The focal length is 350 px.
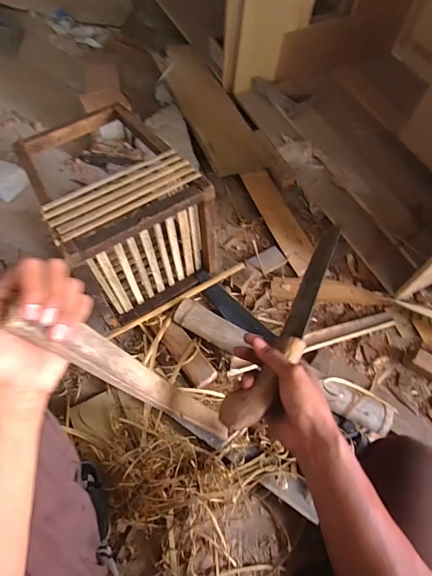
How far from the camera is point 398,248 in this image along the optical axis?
37.57 inches

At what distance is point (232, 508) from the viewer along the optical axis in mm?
708

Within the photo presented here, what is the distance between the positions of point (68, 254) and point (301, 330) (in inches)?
15.41

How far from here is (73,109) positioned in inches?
54.02

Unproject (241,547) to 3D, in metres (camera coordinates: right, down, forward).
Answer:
(0.049, 0.505, 0.682)

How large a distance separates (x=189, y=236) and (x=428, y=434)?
0.673 metres

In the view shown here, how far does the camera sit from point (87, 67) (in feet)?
4.546

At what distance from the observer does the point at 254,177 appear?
3.533ft

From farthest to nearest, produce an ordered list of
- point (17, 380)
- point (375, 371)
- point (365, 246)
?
1. point (365, 246)
2. point (375, 371)
3. point (17, 380)

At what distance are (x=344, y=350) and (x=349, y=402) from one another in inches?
6.58

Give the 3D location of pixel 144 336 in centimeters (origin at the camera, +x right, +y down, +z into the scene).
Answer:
(-17.5, 11.8, 85.6)

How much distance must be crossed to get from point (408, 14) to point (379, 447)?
5.257 ft

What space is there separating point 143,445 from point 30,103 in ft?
4.218

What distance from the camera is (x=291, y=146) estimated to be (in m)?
1.124

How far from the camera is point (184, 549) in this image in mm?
662

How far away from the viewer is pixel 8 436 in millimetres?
283

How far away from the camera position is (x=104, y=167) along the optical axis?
3.676 feet

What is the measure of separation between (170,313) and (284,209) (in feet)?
1.561

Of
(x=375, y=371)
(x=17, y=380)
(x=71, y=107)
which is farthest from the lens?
(x=71, y=107)

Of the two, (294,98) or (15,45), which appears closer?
(294,98)

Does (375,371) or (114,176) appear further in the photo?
(375,371)

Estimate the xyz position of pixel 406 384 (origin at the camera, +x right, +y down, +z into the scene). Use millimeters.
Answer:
(454, 229, 835)

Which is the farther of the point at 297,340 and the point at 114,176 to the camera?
the point at 114,176
